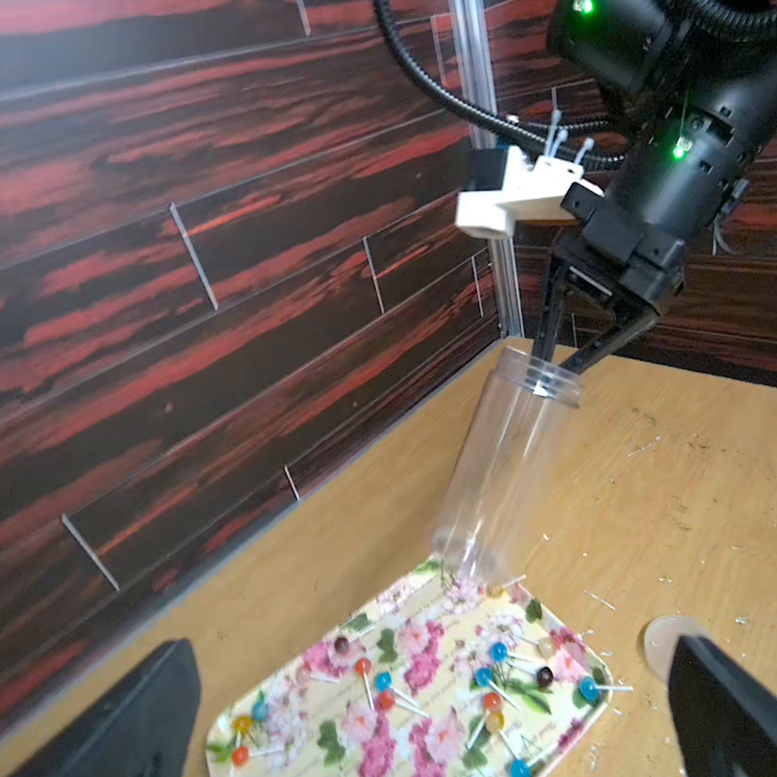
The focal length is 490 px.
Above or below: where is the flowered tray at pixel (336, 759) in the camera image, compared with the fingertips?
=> Below.
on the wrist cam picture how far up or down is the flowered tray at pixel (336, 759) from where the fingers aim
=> Down 34 cm.
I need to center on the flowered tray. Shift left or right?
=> Left.
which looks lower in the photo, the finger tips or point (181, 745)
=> Point (181, 745).
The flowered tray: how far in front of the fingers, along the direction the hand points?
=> Roughly 16 cm.
